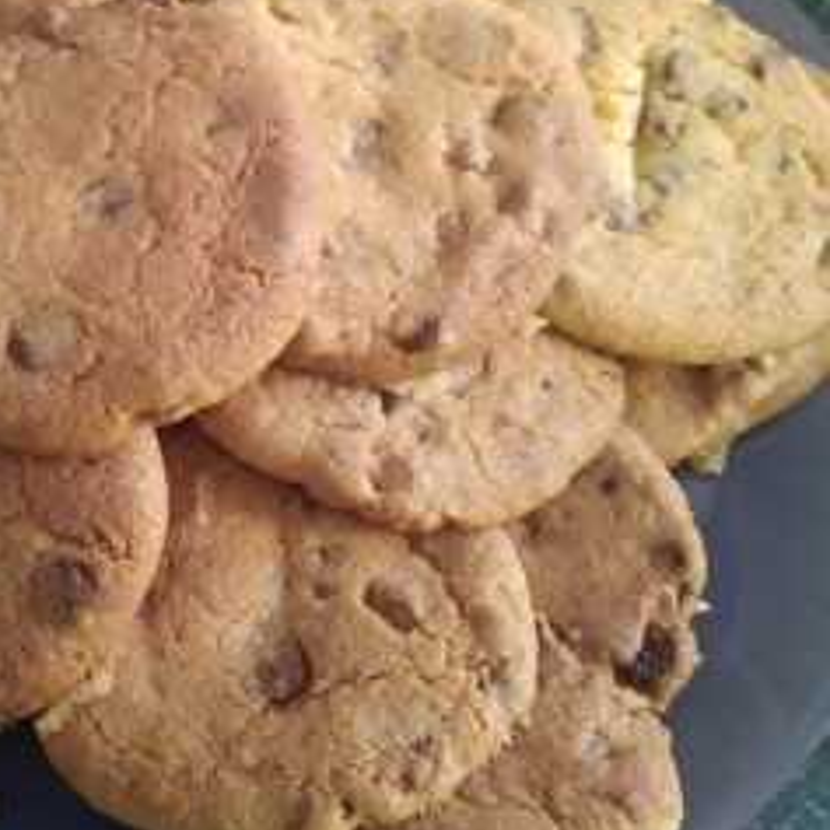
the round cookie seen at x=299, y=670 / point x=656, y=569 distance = 7cm
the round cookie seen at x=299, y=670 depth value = 52cm
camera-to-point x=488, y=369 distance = 53cm
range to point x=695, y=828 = 53cm
